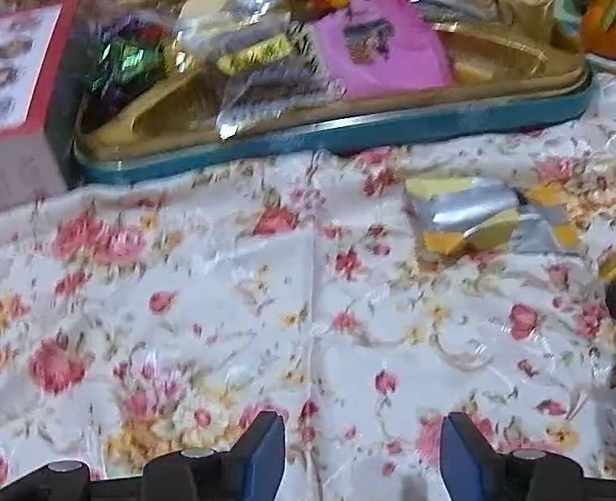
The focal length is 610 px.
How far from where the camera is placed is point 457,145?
0.31m

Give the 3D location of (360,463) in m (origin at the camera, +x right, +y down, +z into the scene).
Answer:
(0.018, 0.076, 0.206)

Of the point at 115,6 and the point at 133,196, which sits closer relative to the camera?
the point at 133,196

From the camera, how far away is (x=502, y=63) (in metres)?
0.33

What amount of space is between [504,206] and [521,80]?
91 millimetres

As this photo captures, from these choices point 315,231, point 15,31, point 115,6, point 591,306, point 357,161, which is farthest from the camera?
point 115,6

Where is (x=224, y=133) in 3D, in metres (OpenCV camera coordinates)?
(-0.041, -0.057, 0.291)

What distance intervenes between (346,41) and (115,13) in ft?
0.68

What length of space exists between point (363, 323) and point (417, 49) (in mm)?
163

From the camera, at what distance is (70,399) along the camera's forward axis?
0.763 ft

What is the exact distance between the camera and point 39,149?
0.930 feet

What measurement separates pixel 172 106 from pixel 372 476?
0.699 feet

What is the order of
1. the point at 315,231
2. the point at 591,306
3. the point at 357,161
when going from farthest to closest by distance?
1. the point at 357,161
2. the point at 315,231
3. the point at 591,306

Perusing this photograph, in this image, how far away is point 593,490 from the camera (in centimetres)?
8.7

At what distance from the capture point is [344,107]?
304 millimetres

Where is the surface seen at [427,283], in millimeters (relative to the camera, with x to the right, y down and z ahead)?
(51, 14, 255)

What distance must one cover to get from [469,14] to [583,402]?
236 mm

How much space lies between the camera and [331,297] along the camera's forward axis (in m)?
0.26

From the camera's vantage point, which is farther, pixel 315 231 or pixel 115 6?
pixel 115 6

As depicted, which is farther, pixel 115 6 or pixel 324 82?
pixel 115 6

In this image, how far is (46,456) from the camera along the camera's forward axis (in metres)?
0.21

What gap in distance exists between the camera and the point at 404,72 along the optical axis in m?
0.32

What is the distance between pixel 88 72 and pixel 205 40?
79 mm
